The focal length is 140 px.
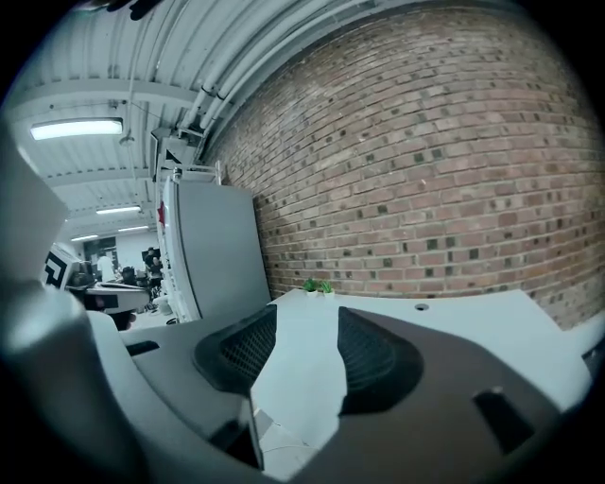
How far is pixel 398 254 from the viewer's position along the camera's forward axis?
54.1 centimetres

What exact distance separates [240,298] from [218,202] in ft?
1.96

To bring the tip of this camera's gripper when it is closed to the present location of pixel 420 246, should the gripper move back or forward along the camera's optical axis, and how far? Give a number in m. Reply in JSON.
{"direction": "forward", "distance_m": 0.377}

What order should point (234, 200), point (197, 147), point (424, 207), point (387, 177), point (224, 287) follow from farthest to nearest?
point (197, 147) > point (234, 200) > point (224, 287) > point (387, 177) > point (424, 207)

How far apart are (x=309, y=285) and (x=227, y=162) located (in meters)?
1.45

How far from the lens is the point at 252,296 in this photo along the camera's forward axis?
88.6 cm

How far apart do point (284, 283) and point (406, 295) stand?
0.75 metres

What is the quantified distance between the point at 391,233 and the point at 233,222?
865mm

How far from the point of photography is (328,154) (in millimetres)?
655

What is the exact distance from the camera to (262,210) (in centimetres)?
101.5

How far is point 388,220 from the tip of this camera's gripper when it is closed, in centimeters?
58.8

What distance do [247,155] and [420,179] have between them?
121.5cm

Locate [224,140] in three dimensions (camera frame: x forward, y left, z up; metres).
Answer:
(1.290, 0.895, 1.134)

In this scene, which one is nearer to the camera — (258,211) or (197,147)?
(258,211)

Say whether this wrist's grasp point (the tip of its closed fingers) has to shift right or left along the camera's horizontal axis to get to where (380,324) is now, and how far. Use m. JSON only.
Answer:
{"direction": "right", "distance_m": 0.050}

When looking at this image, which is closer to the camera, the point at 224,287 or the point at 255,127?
the point at 224,287

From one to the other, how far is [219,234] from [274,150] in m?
0.66

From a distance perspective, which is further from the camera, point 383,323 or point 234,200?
point 234,200

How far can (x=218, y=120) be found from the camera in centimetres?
129.0

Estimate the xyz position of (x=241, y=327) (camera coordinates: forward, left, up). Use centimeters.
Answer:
(6.6, 3.3, -4.6)

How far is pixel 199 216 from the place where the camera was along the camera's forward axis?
0.67 m

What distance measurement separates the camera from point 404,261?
53.0cm

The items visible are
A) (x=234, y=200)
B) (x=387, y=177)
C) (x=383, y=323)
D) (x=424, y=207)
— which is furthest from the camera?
(x=234, y=200)

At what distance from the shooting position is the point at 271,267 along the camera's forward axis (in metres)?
1.05

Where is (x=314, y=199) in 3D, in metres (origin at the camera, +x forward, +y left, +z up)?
(0.747, -0.055, 0.220)

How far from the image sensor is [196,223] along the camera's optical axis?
0.65 m

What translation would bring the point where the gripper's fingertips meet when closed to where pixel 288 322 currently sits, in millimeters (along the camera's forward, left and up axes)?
(446, 57, -293)
